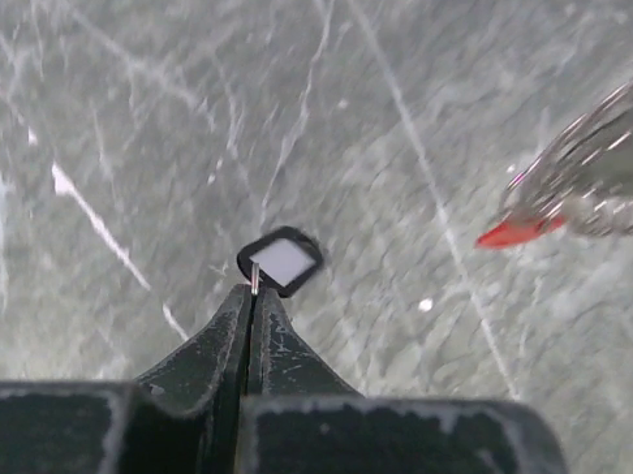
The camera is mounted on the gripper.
Which is closest to the camera between the spot at (184, 383) and the spot at (190, 35)?
Answer:
spot at (184, 383)
Which is closest to the camera between the spot at (375, 13) and the spot at (48, 315)?
Answer:
spot at (48, 315)
Camera-to-spot at (22, 22) range, in cm?
Answer:
32
Does the gap between the lens and the spot at (572, 376) exceed 44 centimetres? Yes or no?
Answer:
No.
I'd like the distance from the camera to the spot at (309, 106). [cm]
Answer:
32
